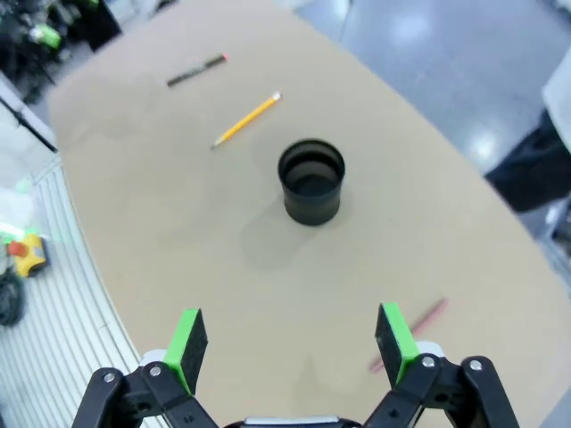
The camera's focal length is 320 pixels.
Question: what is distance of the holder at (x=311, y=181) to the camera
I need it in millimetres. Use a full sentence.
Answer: Relative to the camera, the holder at (x=311, y=181) sits at a depth of 469 mm.

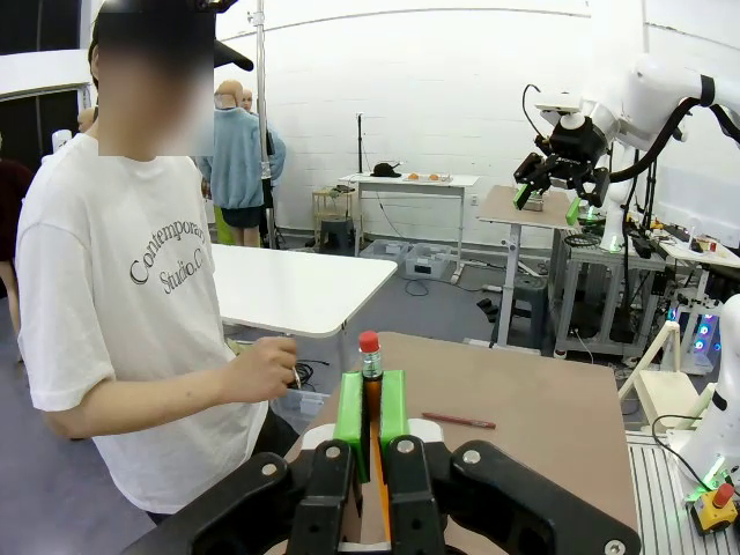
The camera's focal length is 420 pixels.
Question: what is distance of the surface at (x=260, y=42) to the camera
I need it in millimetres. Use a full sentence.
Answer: Relative to the camera, the surface at (x=260, y=42) sits at a depth of 1693 mm.

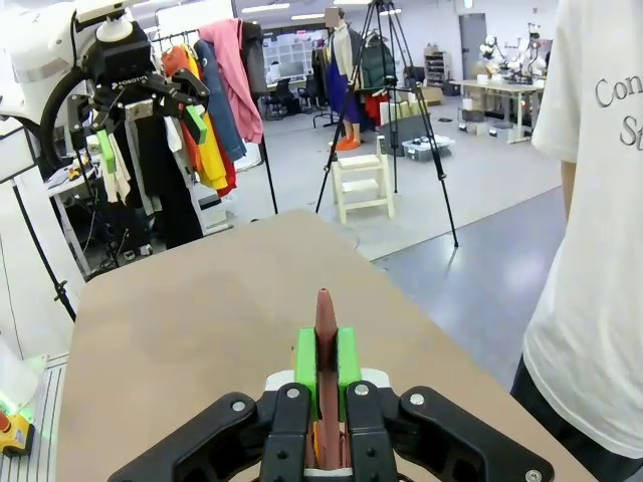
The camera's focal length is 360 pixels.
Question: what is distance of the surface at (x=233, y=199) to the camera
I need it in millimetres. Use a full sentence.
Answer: Relative to the camera, the surface at (x=233, y=199) sits at a depth of 3487 mm.

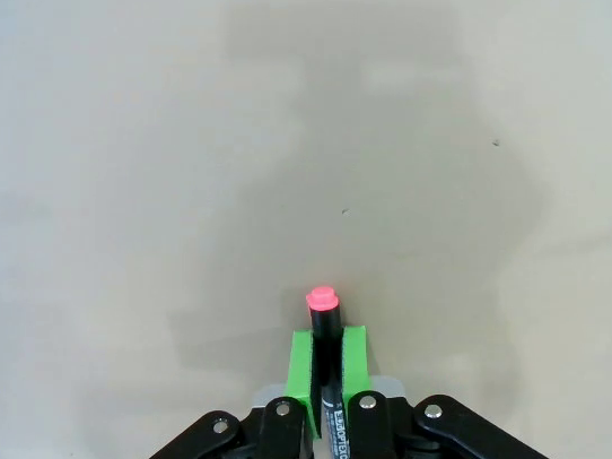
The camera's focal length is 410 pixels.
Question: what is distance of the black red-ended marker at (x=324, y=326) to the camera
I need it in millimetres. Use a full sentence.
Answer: Relative to the camera, the black red-ended marker at (x=324, y=326) sits at a depth of 141 mm.

